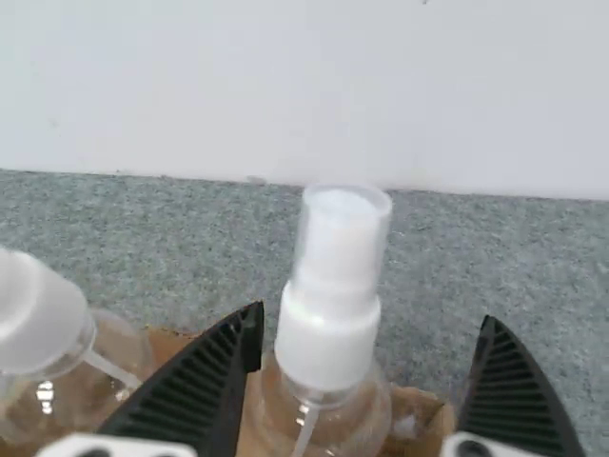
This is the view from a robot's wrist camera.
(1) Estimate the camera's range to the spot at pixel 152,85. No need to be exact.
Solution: 343 mm
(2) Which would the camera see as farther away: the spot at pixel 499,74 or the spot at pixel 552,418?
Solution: the spot at pixel 499,74
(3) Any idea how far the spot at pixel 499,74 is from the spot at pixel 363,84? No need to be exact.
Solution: 107 mm
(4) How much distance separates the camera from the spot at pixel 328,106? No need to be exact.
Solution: 357 mm
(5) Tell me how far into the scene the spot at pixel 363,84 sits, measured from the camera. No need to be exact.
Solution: 344 mm
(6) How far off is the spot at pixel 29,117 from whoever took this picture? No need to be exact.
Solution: 360 mm
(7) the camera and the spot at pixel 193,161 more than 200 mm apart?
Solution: yes
